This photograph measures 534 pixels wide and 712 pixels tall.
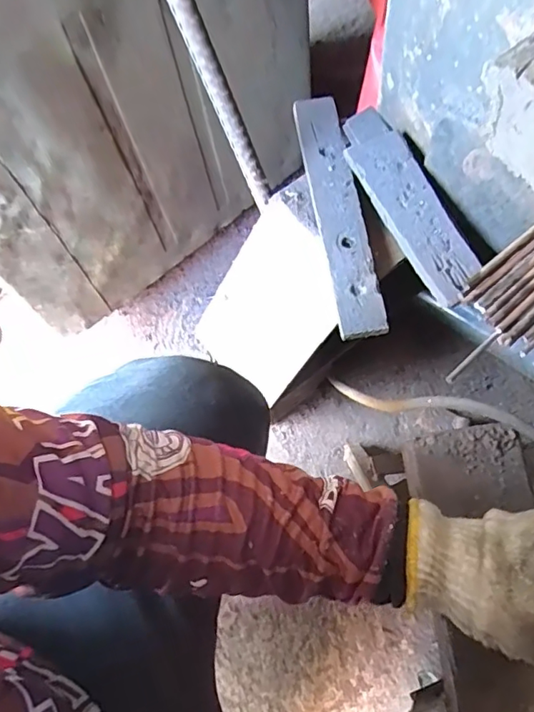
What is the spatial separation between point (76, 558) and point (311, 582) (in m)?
0.134

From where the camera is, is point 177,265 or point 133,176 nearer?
point 133,176

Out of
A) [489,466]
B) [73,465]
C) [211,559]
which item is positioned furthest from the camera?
[489,466]

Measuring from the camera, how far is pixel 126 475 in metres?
0.309

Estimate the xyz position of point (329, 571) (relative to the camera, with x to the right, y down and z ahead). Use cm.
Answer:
(3.8, 12.9, 31.3)

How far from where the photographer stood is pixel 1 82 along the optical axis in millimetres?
498

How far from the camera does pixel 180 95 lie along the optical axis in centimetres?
63.5

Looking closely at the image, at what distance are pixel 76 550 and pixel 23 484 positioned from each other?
2.01 inches

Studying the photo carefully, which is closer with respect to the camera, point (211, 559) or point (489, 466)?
point (211, 559)

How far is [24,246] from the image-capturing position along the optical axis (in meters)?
0.637

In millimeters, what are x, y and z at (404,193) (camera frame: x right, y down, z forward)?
(148, -167, 574)

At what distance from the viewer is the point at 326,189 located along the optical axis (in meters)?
0.608

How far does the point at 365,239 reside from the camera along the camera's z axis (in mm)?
580

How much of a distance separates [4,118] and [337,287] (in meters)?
0.338

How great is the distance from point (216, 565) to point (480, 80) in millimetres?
452

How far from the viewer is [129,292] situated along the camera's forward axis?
0.812m

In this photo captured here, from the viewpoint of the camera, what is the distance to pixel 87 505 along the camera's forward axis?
0.284 meters

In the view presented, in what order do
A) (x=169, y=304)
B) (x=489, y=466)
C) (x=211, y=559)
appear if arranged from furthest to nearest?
(x=169, y=304) > (x=489, y=466) > (x=211, y=559)

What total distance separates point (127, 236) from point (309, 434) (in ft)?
1.179

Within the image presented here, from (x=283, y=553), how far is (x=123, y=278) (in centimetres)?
55.2

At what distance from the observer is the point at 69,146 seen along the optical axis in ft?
1.908

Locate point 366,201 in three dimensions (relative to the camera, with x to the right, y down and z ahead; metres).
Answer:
(0.111, -0.163, 0.595)

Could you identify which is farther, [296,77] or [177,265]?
[177,265]
